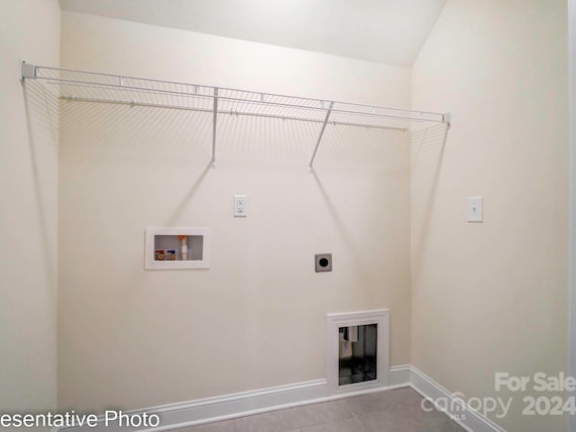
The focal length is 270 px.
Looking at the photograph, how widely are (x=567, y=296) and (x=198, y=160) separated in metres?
1.78

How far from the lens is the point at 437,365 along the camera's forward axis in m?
1.70

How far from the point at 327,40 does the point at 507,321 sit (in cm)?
181

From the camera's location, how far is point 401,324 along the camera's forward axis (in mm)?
1889

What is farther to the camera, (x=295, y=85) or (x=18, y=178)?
(x=295, y=85)

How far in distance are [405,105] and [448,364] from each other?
1.67 metres

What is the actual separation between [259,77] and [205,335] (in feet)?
5.06

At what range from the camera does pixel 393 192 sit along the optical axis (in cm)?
187

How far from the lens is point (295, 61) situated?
166 centimetres

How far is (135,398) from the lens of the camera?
4.57ft

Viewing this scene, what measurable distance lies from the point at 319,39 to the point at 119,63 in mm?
1149

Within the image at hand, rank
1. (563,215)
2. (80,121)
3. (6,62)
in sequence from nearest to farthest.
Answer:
(6,62) < (563,215) < (80,121)

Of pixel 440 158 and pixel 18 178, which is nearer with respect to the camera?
pixel 18 178

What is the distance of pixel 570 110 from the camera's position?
3.16ft

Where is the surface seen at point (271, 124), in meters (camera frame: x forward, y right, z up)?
(1.61, -0.10, 0.55)

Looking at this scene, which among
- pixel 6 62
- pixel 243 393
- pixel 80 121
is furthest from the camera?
pixel 243 393

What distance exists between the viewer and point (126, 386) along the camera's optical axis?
4.54 ft

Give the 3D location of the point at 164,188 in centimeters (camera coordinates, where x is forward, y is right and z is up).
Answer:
(144, -68, 15)

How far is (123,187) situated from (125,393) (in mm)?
1093

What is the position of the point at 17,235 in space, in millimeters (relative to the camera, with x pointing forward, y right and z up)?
(972, -1034, -75)

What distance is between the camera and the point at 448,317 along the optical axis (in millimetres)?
1631

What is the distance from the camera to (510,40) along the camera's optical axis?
1299mm

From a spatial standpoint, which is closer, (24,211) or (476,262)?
(24,211)
